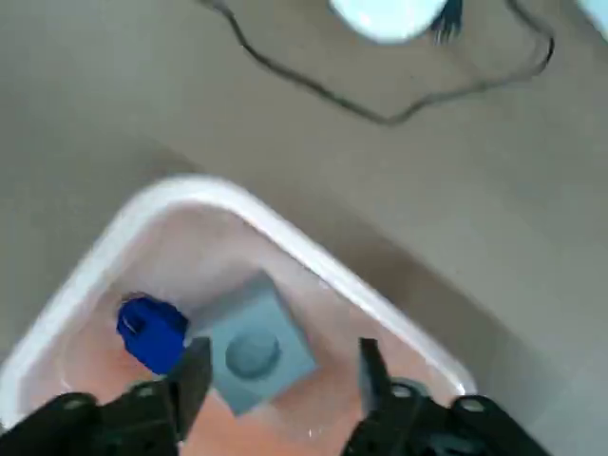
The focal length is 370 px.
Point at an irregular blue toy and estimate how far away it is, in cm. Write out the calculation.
Pixel: (151, 332)
Edges: (132, 355), (170, 305)
Size in the image = sqrt((170 - 132)^2 + (355 - 305)^2) = 63 px
Real size ≈ 5.6 cm
Distance from the camera = focal length * real size / size in the image = 370 * 5.6 / 63 = 32.9 cm
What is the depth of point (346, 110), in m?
0.385
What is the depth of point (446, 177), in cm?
40.9
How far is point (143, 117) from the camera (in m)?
0.360
